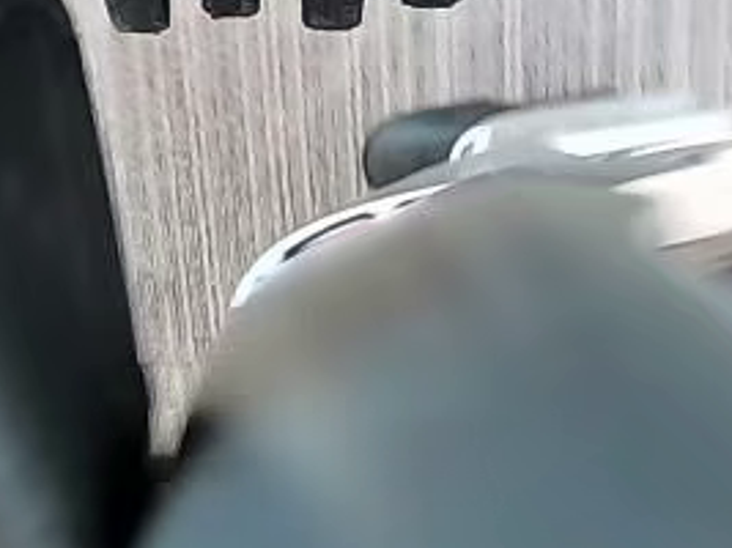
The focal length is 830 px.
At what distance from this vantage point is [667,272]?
0.106 meters

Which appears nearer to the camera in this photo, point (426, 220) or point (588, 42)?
point (426, 220)

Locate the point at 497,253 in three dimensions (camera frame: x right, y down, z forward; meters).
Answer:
(0.016, -0.003, 0.104)

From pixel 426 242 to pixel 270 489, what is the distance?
45mm

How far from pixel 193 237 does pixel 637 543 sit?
1.994ft

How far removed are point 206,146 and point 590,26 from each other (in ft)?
0.990

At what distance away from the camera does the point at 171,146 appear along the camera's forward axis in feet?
2.093

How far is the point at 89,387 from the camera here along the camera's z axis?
0.064 metres

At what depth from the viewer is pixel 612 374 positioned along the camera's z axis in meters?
0.091

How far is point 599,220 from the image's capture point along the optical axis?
0.112 m

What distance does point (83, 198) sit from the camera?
6.2 cm

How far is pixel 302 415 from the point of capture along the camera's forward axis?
0.287ft

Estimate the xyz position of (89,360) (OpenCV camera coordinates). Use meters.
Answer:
(-0.022, 0.007, 0.064)

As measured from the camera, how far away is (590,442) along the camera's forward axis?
0.275 ft

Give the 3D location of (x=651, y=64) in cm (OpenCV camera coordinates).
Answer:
(20.6, -15.4, 61.7)

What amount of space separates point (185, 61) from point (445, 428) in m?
0.582

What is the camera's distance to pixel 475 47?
24.22 inches

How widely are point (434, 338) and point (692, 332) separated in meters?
0.028

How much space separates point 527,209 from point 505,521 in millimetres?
47
